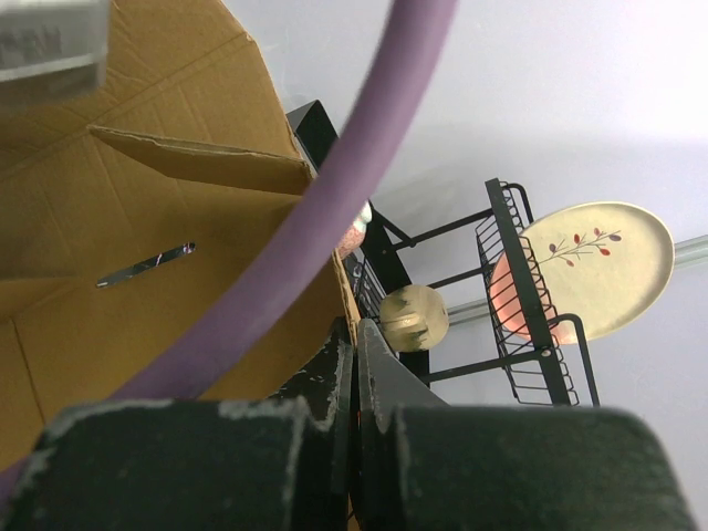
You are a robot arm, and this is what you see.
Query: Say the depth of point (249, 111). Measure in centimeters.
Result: Around 16.8 cm.
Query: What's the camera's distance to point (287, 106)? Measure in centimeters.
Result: Around 60.0 cm.
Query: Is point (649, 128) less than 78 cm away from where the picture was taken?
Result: Yes.
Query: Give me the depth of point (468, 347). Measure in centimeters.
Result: Around 78.2 cm.
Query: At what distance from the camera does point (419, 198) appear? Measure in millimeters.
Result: Around 689 mm.
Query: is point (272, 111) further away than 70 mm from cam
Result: Yes.
